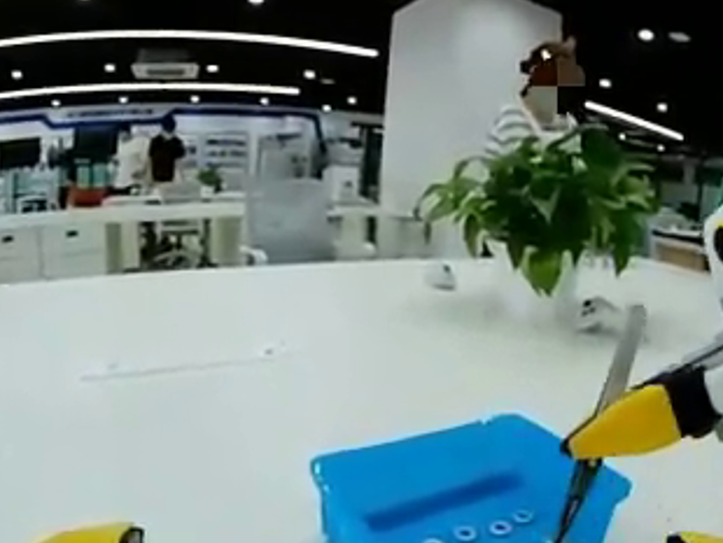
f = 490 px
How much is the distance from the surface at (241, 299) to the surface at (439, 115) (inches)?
101.9 inches

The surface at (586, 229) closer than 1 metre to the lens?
yep

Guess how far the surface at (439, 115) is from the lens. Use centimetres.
309.6 centimetres

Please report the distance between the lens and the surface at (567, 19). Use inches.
138.6 inches

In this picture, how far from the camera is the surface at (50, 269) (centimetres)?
219.9 centimetres

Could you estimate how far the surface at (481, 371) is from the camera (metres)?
0.567 metres

